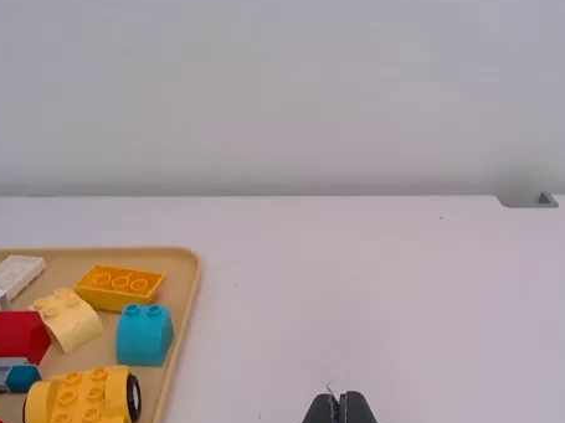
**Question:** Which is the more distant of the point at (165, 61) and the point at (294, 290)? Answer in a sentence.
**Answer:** The point at (165, 61) is further.

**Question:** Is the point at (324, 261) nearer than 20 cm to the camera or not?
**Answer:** No

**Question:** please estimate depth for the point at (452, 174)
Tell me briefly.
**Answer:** Approximately 57.6 cm.

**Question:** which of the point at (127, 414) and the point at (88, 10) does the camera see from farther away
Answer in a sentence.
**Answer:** The point at (88, 10) is the farther one.

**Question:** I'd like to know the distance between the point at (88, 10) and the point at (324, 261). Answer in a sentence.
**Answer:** They're about 34.5 cm apart.

